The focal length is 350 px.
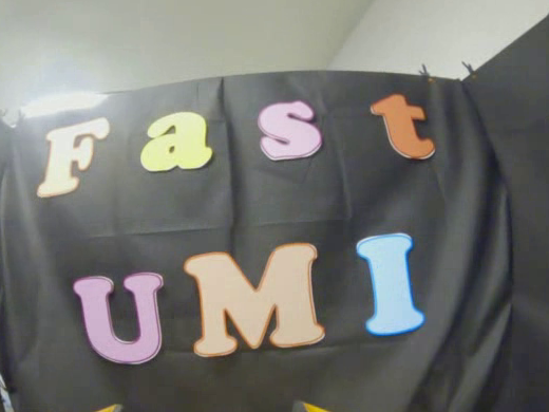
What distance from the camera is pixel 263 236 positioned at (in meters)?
0.963

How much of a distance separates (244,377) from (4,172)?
128.6 cm

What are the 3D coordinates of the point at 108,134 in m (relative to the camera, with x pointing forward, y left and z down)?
(1.139, 0.581, -0.324)

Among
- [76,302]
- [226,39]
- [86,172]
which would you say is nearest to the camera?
[76,302]

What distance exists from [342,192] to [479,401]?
830mm

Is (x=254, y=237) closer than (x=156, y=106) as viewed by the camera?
Yes

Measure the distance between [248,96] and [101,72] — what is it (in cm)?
172.1

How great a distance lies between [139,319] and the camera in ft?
2.838

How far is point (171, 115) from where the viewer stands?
3.798 feet

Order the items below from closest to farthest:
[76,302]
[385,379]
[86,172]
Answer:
[385,379]
[76,302]
[86,172]

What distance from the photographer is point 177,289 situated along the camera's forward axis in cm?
90.1

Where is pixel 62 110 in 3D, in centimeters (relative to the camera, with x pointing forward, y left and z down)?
(122.0, 84.7, -51.4)

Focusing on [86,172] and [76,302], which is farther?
[86,172]

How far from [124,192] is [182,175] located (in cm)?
19.9

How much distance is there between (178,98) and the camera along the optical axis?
1.202 metres

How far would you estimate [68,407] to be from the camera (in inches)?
29.34

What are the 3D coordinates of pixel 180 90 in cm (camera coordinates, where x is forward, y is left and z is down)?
(122.1, 33.1, -51.8)

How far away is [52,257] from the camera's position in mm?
946

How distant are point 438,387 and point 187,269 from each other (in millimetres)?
818

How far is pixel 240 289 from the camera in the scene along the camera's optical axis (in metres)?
0.898

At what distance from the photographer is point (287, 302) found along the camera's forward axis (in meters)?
0.880

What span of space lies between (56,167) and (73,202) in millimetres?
209
